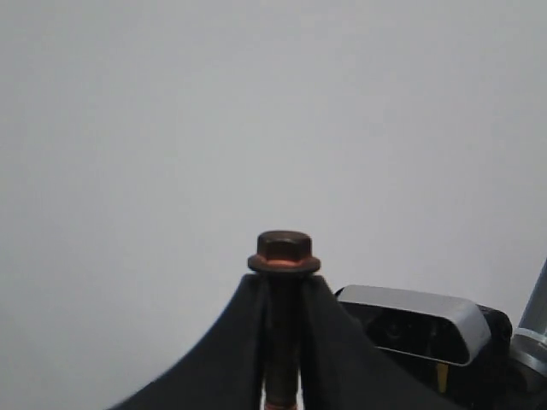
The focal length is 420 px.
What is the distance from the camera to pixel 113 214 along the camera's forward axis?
827 millimetres

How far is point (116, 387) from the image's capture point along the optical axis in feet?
2.888

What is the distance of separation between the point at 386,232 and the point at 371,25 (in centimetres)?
32.0

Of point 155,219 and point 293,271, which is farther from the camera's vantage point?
point 155,219

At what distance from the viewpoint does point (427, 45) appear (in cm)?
61.2

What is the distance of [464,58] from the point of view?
600 mm

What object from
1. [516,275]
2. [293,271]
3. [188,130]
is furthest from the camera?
[188,130]

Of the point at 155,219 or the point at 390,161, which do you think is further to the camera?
the point at 155,219

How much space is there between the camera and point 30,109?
84.3 cm

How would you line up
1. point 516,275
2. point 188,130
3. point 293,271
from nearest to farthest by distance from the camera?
point 293,271 < point 516,275 < point 188,130

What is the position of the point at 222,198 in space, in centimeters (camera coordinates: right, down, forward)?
(-9.3, 2.2, 75.8)

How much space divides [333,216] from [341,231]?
1.08 inches

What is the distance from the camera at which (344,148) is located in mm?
677

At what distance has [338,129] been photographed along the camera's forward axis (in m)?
0.674

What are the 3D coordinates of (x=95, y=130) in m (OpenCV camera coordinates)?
(-0.343, -0.108, 0.813)

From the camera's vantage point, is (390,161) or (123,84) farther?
(123,84)

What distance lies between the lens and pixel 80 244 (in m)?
0.858

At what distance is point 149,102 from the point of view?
77.3 centimetres

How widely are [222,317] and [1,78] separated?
959 millimetres

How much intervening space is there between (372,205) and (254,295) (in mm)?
601

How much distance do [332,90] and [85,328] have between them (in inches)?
27.45

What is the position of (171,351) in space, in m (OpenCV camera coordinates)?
(-0.203, 0.325, 0.837)

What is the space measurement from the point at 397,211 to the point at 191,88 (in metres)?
0.406
